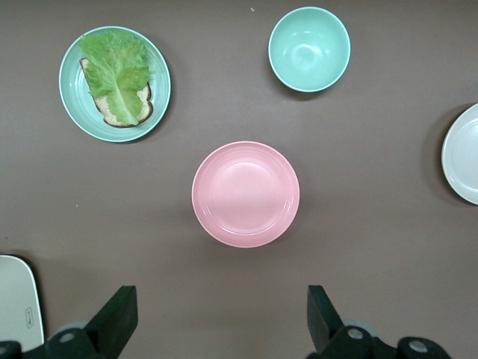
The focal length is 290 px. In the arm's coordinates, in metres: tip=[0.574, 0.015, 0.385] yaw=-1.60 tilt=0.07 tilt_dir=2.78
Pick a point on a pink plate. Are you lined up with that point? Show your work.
Pink plate: at (244, 183)
Going straight down, the gripper lands at: (240, 184)
Offset right in the image ≈ 0.008 m
Offset up in the image ≈ 0.001 m
Image right, in the arm's axes = (cos(yaw), sin(yaw)) = (cos(-1.60), sin(-1.60)) = (-0.029, -1.000)
Image up, in the arm's axes = (-sin(yaw), cos(yaw)) = (1.000, -0.029)
Move = offset right · image right + offset up · image up = 0.008 · (-0.029, -1.000) + 0.001 · (1.000, -0.029) = (0.001, -0.008) m
New position = tip + move = (0.574, 0.015) + (0.001, -0.008) = (0.575, 0.007) m
Distance to move = √(0.001² + (-0.008)²) = 0.008 m
Lined up (within 0.02 m)? 0.008 < 0.02, so yes
